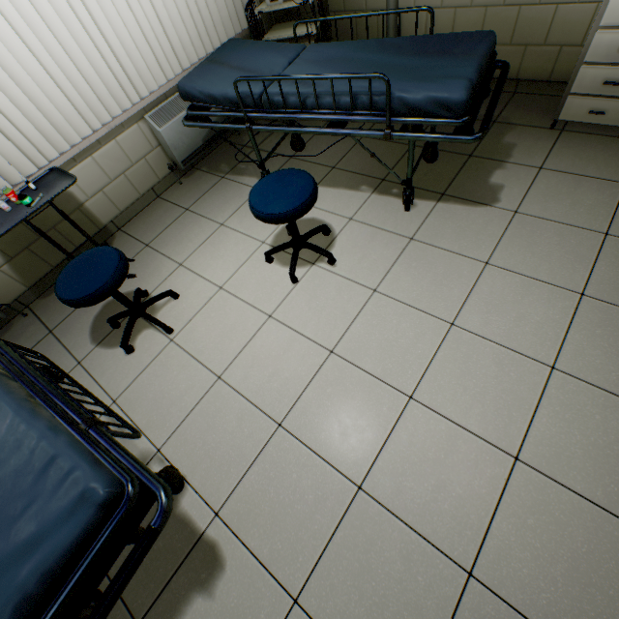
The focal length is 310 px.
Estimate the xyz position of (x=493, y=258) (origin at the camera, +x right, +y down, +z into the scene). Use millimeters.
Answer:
(1156, -319, 1942)

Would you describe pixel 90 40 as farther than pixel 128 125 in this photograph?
No

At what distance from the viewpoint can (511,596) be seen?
1.16m

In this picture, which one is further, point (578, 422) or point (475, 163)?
point (475, 163)

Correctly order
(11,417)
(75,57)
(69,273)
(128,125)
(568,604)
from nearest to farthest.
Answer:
(11,417)
(568,604)
(69,273)
(75,57)
(128,125)

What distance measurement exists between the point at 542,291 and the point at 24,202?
10.5 feet

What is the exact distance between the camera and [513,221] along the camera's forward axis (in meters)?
2.06

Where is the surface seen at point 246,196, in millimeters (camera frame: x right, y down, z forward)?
(-580, -1032, 2834)

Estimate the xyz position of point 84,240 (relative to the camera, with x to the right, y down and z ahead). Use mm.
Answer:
(-2032, -625, 2797)

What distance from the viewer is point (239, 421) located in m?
1.73

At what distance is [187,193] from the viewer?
10.1 feet

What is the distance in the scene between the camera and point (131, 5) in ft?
7.56

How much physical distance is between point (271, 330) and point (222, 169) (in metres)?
2.05

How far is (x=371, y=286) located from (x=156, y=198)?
2.45 meters

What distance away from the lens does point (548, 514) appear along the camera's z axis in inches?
49.4

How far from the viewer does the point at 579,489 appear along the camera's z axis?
1.27 meters

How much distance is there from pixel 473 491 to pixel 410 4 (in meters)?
3.84

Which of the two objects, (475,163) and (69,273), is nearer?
(69,273)

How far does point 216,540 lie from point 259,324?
1155mm

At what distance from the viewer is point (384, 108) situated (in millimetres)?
1707

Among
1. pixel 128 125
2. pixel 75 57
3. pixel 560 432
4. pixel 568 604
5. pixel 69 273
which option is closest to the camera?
pixel 568 604

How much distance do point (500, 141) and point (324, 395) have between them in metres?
2.48

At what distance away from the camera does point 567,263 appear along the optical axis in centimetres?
182
